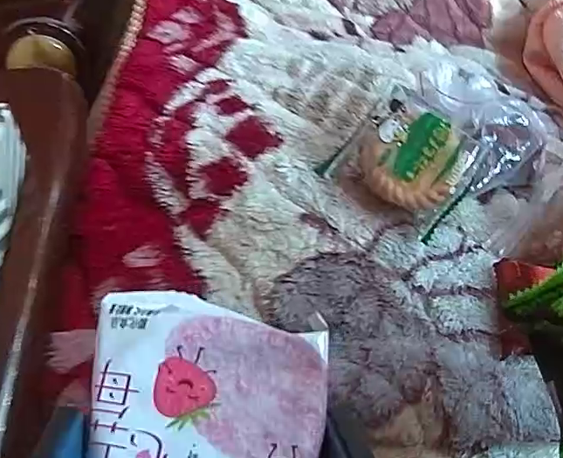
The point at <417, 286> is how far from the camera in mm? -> 234 millimeters.
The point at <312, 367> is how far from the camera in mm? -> 114 millimeters.
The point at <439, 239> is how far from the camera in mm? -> 252 millimeters.
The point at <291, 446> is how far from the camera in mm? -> 104 millimeters.
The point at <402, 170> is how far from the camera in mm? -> 248 millimeters.
